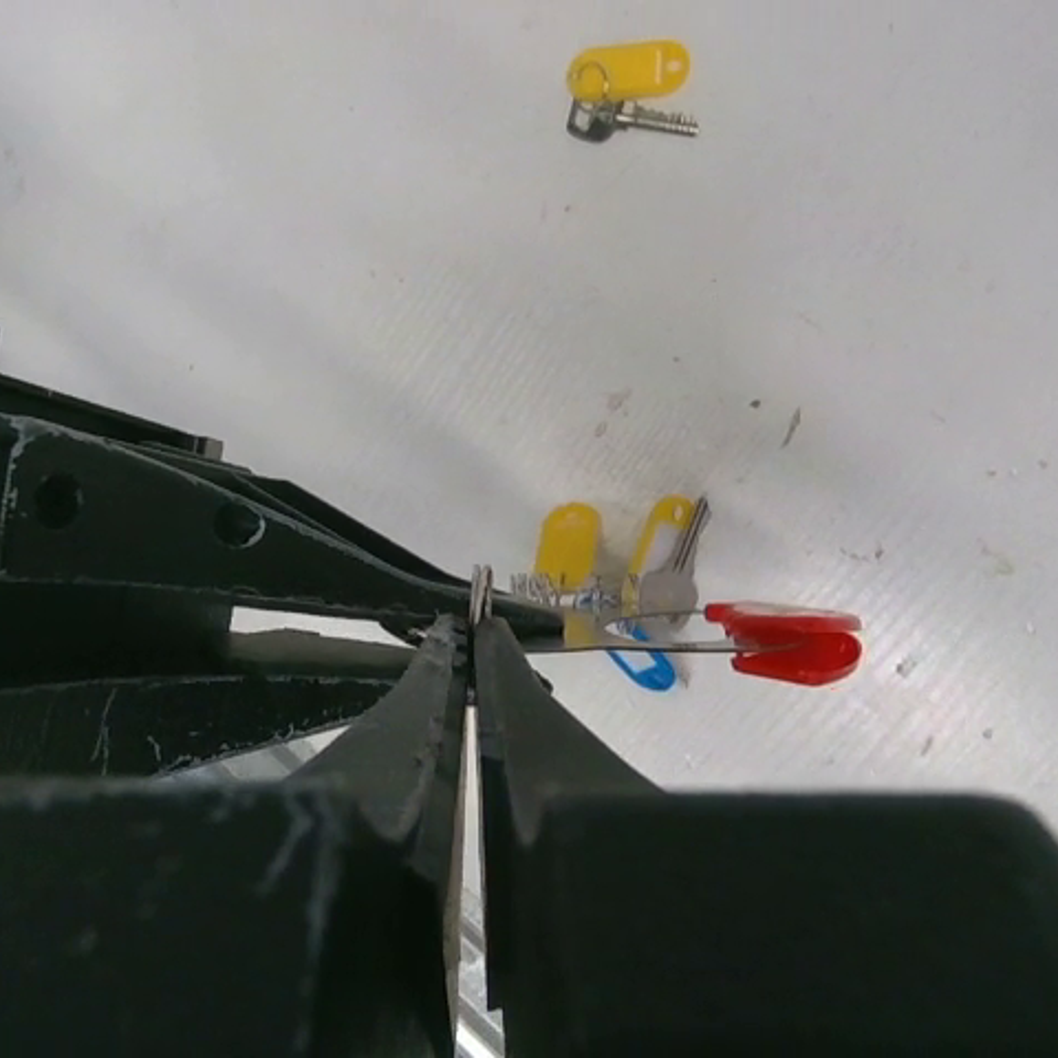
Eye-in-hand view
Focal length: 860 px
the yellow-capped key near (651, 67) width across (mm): 22
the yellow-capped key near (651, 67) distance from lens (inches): 13.3
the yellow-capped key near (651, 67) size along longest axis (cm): 4.9
